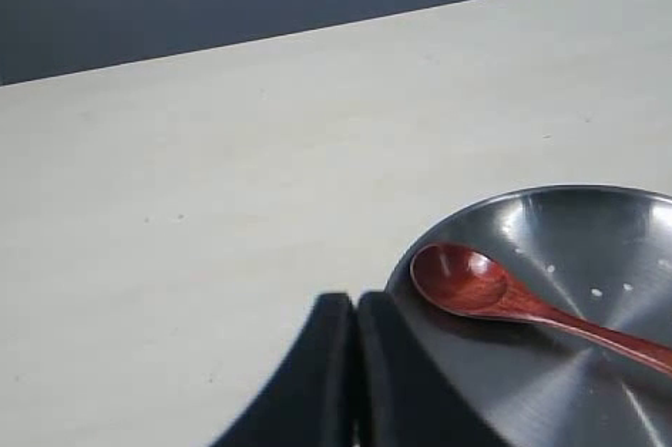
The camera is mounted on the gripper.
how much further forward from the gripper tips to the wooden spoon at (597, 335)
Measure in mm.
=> 165 millimeters
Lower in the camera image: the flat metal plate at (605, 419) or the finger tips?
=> the flat metal plate at (605, 419)
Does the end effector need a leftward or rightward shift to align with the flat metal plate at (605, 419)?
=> right
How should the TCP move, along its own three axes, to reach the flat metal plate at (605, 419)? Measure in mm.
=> right by 106 millimeters, down by 133 millimeters and forward by 137 millimeters
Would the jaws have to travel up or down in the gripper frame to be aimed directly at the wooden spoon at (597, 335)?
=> down
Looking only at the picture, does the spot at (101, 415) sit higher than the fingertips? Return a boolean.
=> false
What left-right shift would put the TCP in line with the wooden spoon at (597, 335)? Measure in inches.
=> right by 4 inches
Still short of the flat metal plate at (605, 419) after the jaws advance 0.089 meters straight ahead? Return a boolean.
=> true
